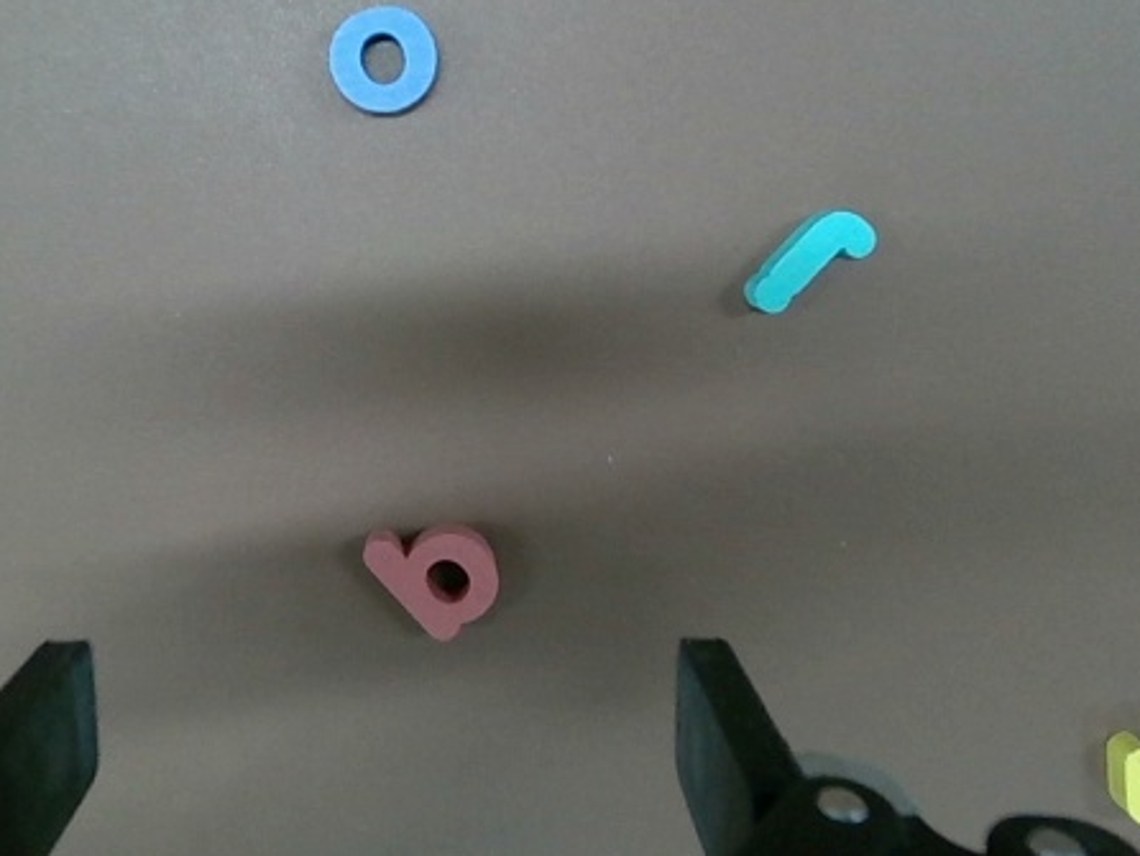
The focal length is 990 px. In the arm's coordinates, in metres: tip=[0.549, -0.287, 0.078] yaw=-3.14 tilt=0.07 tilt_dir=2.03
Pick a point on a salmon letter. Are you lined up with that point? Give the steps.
Salmon letter: pixel (433, 578)
Where the gripper would land: (398, 483)
Error right in the picture ≈ 0.009 m
Error up in the picture ≈ -0.024 m
Picture right, in the arm's axes = (cos(yaw), sin(yaw)) = (cos(-3.14), sin(-3.14)) = (-1.000, -0.002)
Picture up, in the arm's axes = (-sin(yaw), cos(yaw)) = (0.002, -1.000)
Move = error right × picture right + error up × picture up = 0.009 × (-1.000, -0.002) + (-0.024) × (0.002, -1.000) = (-0.009, 0.024) m
Target = tip + move = (0.549, -0.287) + (-0.009, 0.024) = (0.540, -0.263) m
Length of the move = √((-0.009)² + 0.024²) = 0.026 m
Lined up (within 0.02 m)? 0.026 ≥ 0.02, so no
